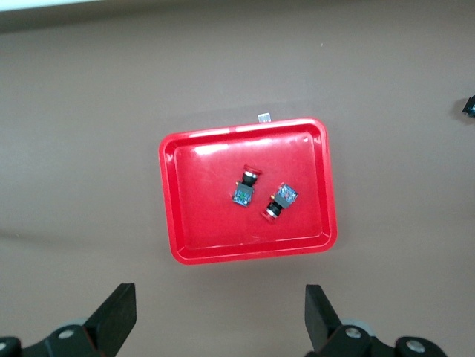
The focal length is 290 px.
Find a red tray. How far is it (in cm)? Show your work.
Location: (211, 230)
Edge pixels: (164, 202), (332, 182)
Size in the image = √((332 − 164)² + (202 − 182)²) = 169 px
Real size ≈ 33.0 cm
Depth = focal length × real size ÷ size in the image = 290 × 33.0 ÷ 169 = 56.6 cm
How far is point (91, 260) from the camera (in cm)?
61.4
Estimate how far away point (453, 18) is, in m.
0.557
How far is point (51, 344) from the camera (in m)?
0.098
